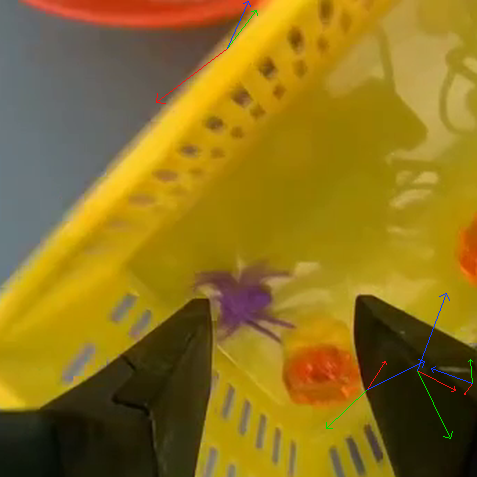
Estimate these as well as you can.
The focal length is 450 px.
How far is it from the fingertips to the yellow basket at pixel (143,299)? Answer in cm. 5
